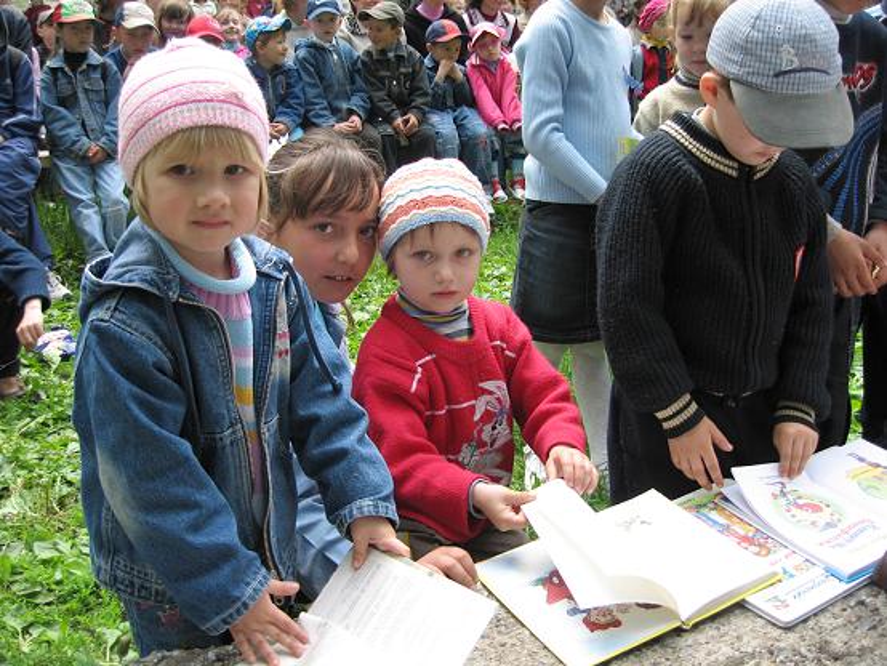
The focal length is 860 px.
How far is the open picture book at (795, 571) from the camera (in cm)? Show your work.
Edges: (674, 500), (839, 599)
Actual size ≈ 35.6 cm
Apparent size = √((839 - 674)² + (599 - 500)²) = 192 px
Distance from the camera = focal length · actual size / apparent size = 860 · 35.6 / 192 = 159.5 cm
